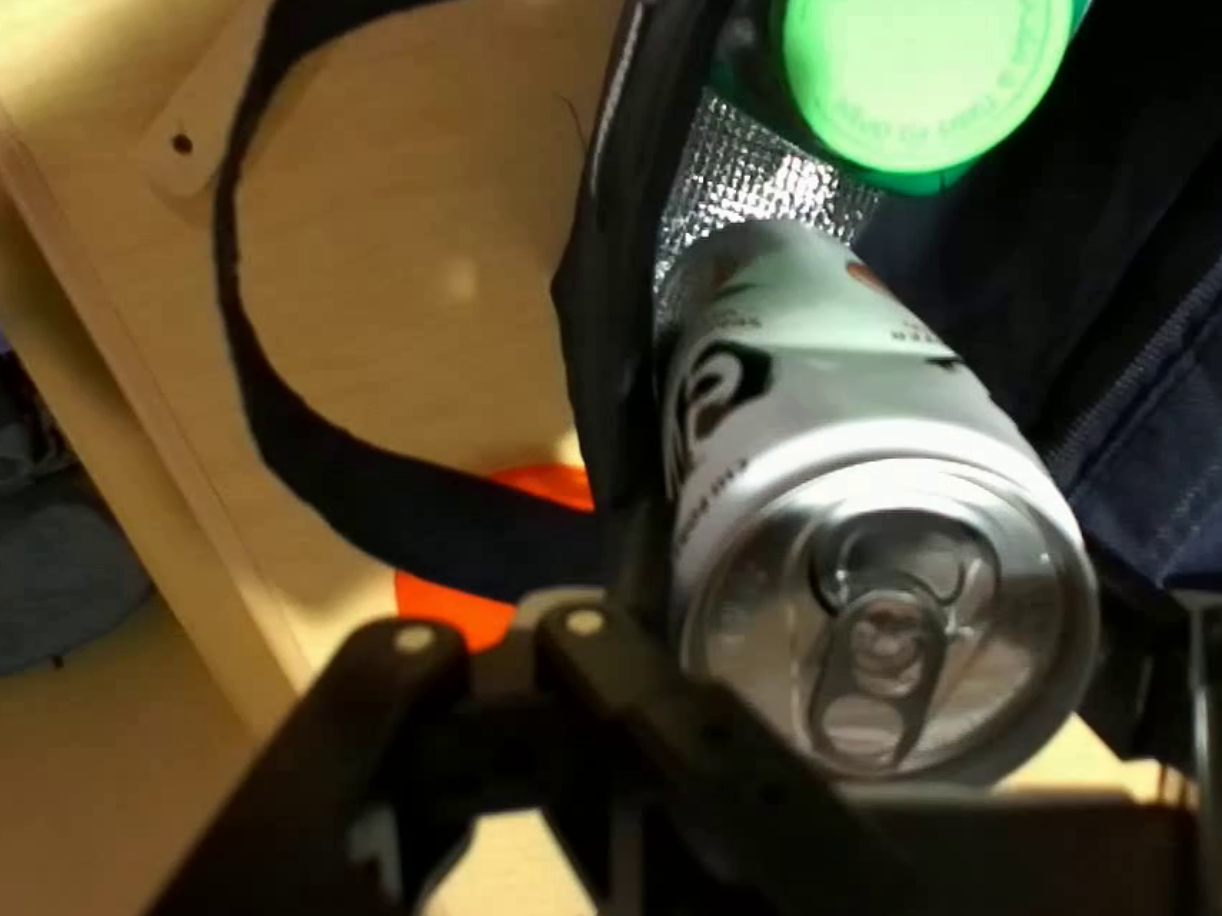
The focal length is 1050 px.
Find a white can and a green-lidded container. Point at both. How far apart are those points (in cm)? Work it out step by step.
White can: at (842, 355), depth ≈ 16.2 cm
Green-lidded container: at (928, 45), depth ≈ 21.2 cm
Offset across the image ≈ 7.2 cm
Depth offset = 21.2 − 16.2 = 5.0 cm
Straight-line distance = √(offset across the image² + depth offset²) = √(7.2² + 5.0²) = 8.8 cm
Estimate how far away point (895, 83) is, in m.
0.22
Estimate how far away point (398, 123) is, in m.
0.41
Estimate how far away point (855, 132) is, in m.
0.22
